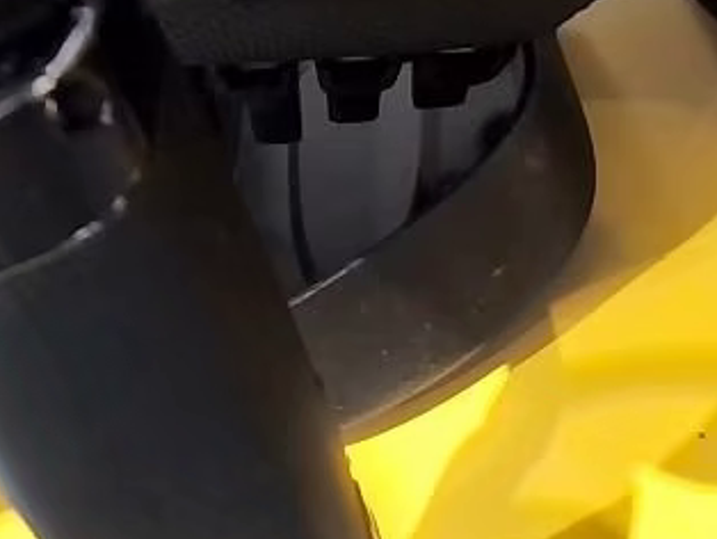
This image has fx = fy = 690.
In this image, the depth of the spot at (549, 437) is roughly 11.8 cm.
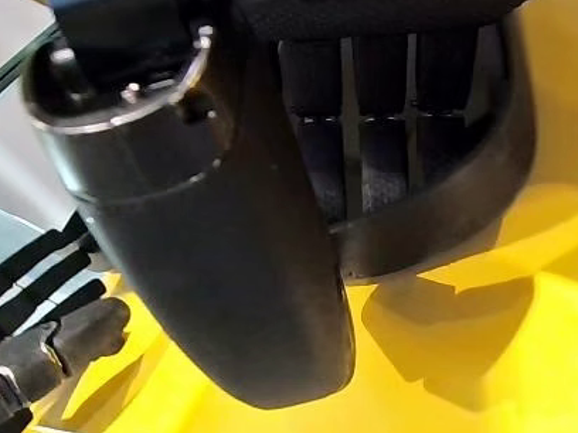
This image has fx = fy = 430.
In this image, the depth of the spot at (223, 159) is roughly 5.4 cm.
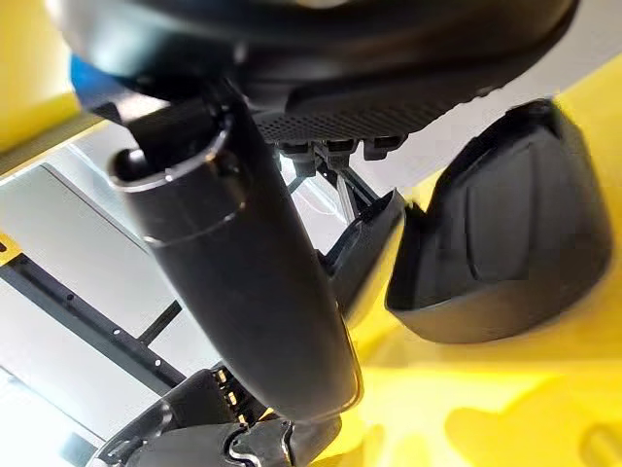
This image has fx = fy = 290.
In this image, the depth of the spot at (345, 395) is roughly 8.3 cm.
